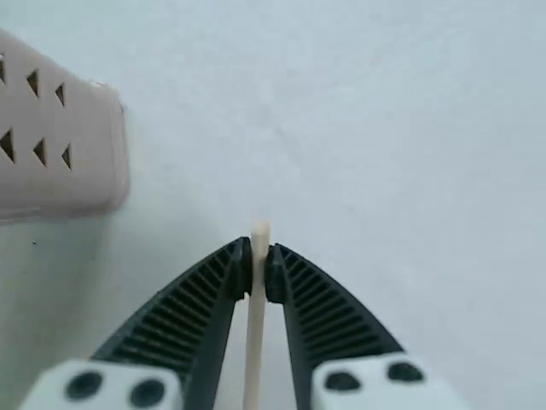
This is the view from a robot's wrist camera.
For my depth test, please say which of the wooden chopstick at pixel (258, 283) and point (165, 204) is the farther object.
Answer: point (165, 204)
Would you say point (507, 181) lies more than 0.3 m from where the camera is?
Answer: no
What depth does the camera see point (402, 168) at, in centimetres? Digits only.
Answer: 19.0
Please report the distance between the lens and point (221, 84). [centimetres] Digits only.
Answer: 20.2
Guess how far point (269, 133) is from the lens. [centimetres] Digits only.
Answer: 19.9
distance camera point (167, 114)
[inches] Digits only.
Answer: 8.1
